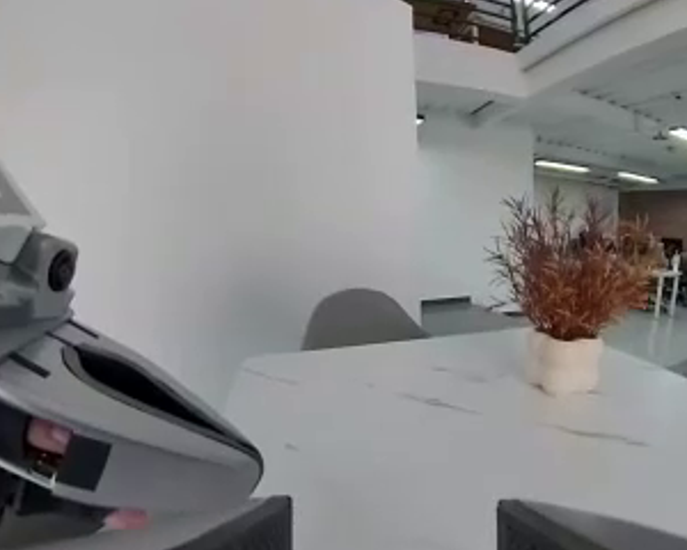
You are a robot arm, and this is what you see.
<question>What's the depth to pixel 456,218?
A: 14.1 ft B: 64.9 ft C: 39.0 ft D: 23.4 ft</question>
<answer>A</answer>
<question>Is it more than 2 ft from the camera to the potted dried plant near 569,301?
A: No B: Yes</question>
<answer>A</answer>
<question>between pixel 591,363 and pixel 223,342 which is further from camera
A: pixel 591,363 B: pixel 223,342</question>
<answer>B</answer>
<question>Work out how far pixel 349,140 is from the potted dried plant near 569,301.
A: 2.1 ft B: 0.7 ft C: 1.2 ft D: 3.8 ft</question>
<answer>D</answer>
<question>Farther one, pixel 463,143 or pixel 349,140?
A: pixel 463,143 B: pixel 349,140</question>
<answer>A</answer>
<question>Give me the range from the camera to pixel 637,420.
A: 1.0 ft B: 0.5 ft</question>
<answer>A</answer>
